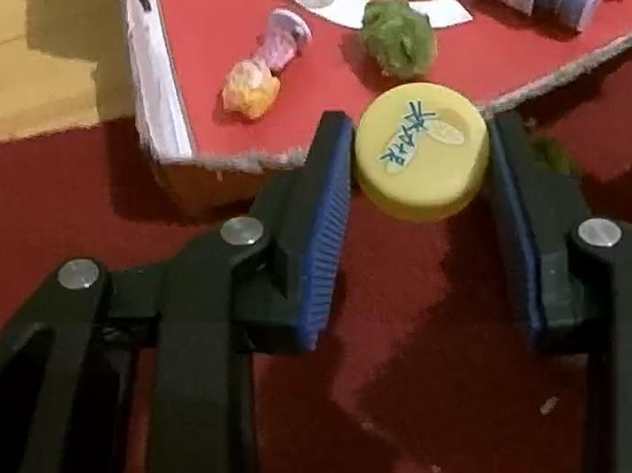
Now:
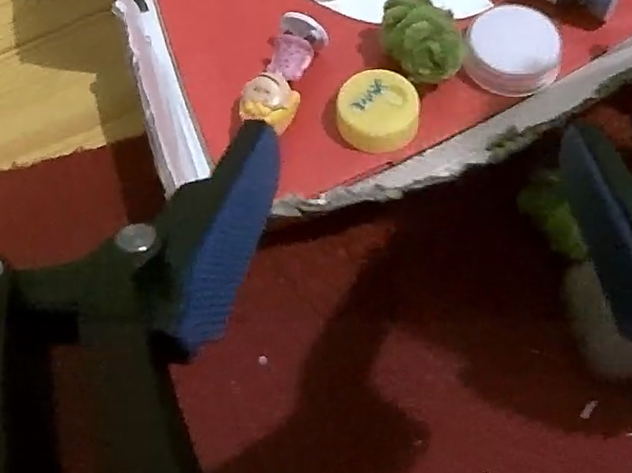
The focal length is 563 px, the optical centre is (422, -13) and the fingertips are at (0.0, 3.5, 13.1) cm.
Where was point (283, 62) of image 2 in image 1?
[268, 53]
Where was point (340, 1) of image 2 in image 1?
[327, 8]
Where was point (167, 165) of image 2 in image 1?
[152, 140]
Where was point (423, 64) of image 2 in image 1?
[396, 57]
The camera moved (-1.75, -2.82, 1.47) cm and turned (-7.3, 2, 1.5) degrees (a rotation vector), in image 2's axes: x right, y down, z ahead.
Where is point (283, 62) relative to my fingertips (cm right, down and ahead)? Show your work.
Same point in image 1: (268, 53)
Lens distortion: small
Without the rotation = (268, 53) rotated by (7.3, -2, -1.5) degrees = (249, -14)
Parallax in y = -14 - 62 = -76 px
Pixels from centre = -14 - (-13) = -1 px
Depth = (focal length * move down - pixels from centre * move ahead) / parallax = (563 * (-2.82) - (-1) * 1.47) / (-76) = (-1587.66 - (-1.47)) / (-76) = -1586.19 / (-76) = 20.9 cm
Right of the camera ~ -5.3 cm
Down from the camera ~ 2.9 cm
Offset = (right, down, depth) - fingertips = (-5.3, 2.9, 20.9) - (0.0, 3.5, 13.1) = (-5.3, -0.6, 7.8) cm
Is that point where the fingertips would close? no
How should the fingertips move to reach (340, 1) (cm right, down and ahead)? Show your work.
Same point in image 1: (327, 8)
Lens distortion: small
Without the rotation = (327, 8) rotated by (7.3, -2, -1.5) degrees = (306, -61)
Parallax in y = -61 - 1 = -62 px
Pixels from centre = -61 - (-13) = -48 px
Depth = (focal length * move down - pixels from centre * move ahead) / parallax = (563 * (-2.82) - (-48) * 1.47) / (-62) = (-1587.66 - (-70.56)) / (-62) = -1517.1 / (-62) = 24.5 cm
Right of the camera = (x - centre x) * depth / focal length = (340 - 422) * 24.5 / 563 = -3.6 cm
Down from the camera = (y - centre y) * depth / focal length = (1 - (-13)) * 24.5 / 563 = 0.6 cm
Offset = (right, down, depth) - fingertips = (-3.6, 0.6, 24.5) - (0.0, 3.5, 13.1) = (-3.6, -2.9, 11.4) cm
Is that point where the fingertips would close? no
